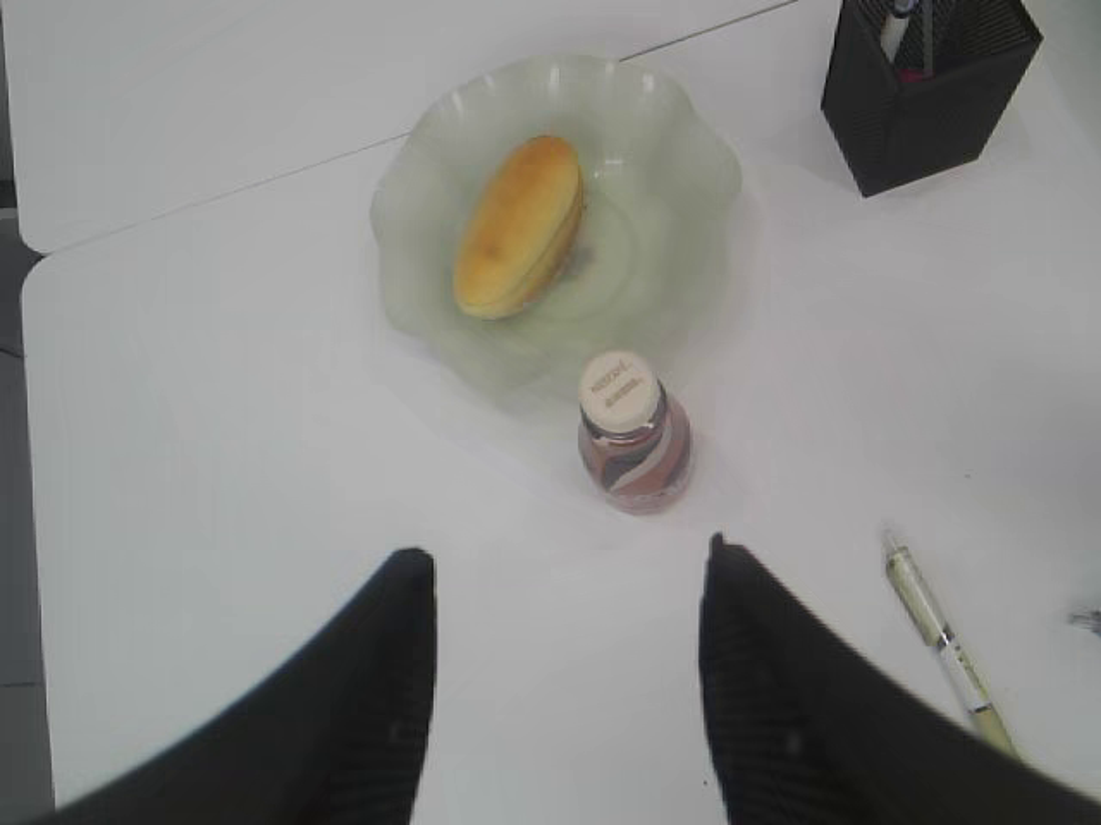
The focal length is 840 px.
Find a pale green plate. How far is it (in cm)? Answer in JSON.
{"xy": [688, 174], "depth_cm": 50.5}
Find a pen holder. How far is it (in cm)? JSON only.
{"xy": [921, 103], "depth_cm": 43.6}
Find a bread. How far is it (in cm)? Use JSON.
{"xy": [516, 226], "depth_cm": 48.1}
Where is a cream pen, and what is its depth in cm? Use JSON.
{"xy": [938, 640], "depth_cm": 43.5}
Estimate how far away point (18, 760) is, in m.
0.999
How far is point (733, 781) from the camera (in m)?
0.103
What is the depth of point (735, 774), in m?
0.102
